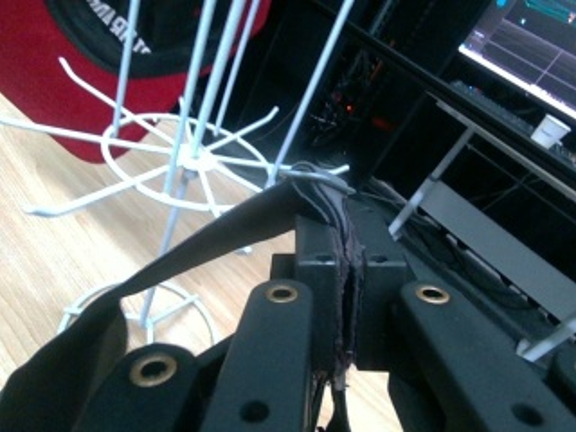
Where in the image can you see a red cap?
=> <29, 62>
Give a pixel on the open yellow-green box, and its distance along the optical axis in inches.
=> I don't see the open yellow-green box anywhere in the frame.
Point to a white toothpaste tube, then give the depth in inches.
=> I don't see a white toothpaste tube.
